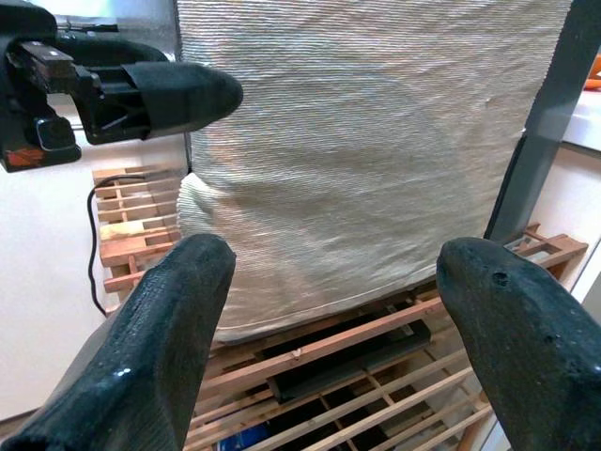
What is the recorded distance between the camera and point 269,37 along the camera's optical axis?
21.4cm

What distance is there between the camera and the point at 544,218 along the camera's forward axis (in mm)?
594

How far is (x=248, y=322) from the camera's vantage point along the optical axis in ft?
1.012

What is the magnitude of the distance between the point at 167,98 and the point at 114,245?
1.183ft

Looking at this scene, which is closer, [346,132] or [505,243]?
[346,132]

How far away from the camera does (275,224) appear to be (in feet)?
0.900

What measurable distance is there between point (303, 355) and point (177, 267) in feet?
0.942

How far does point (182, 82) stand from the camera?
5.95 inches

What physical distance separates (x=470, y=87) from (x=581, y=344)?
0.953 feet

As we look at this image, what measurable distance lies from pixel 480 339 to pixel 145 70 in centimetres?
14.0

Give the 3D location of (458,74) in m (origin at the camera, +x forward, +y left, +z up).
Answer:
(0.289, -0.123, 0.113)

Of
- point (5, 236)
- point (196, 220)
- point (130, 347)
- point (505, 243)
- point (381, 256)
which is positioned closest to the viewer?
point (130, 347)

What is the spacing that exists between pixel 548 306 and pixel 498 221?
1.362ft

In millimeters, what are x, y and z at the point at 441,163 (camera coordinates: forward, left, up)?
(329, -124, 51)

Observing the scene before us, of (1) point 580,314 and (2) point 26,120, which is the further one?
(2) point 26,120

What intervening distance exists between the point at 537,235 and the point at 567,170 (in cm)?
10.3

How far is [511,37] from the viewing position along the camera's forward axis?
0.298 meters

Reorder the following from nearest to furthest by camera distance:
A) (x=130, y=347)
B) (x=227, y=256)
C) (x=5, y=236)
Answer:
(x=130, y=347)
(x=227, y=256)
(x=5, y=236)

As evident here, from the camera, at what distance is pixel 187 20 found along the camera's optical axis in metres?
0.202

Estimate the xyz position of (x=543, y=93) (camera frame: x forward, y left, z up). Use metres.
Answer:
(0.368, -0.239, 0.126)

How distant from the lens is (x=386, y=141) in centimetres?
28.5

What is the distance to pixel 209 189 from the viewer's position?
245 mm

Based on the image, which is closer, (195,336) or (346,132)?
(195,336)
